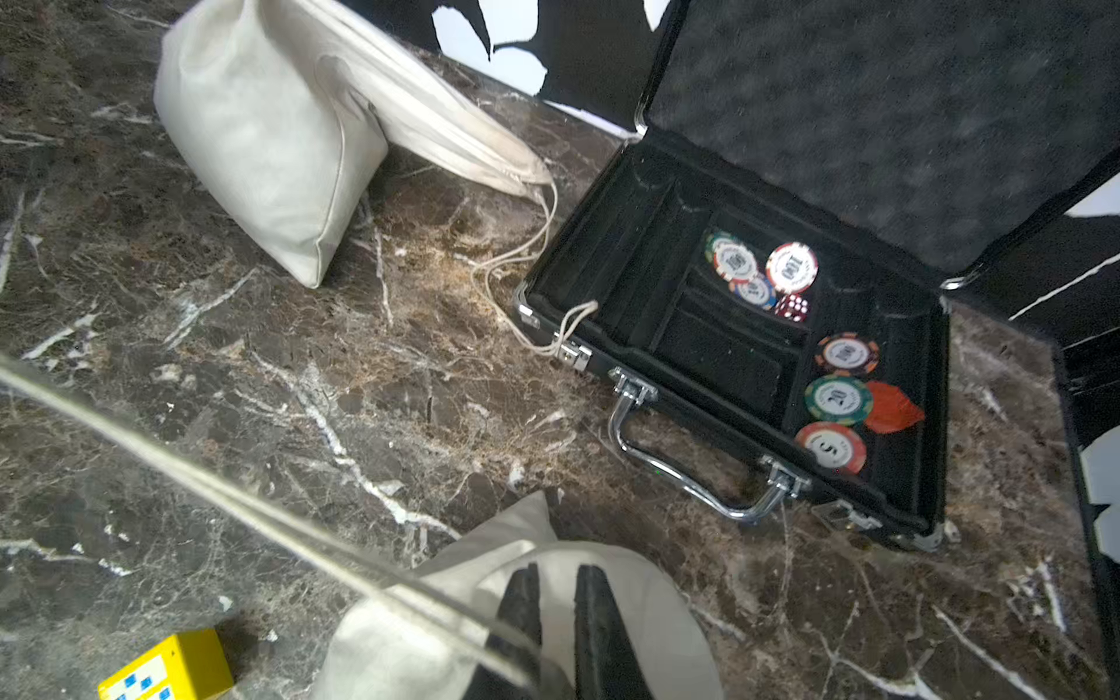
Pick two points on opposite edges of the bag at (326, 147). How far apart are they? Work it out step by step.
Real size ~ 14.9 cm
Edge pixels: (253, 239), (406, 49)
Size in the image = sqrt((406 - 253)**2 + (239 - 49)**2) = 244 px
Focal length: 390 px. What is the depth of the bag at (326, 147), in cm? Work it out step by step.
Distance from the camera = focal length * real size / size in the image = 390 * 14.9 / 244 = 23.8 cm
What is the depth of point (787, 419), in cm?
28.1
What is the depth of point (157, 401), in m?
0.235
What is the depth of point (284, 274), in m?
0.282
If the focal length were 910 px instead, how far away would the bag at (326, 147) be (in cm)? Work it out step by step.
Distance from the camera = focal length * real size / size in the image = 910 * 14.9 / 244 = 55.6 cm
